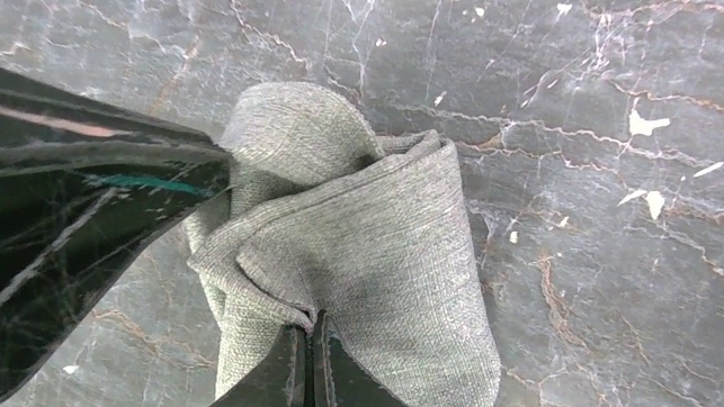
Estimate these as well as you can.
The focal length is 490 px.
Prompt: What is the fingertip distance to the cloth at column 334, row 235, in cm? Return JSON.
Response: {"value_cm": 2.9}

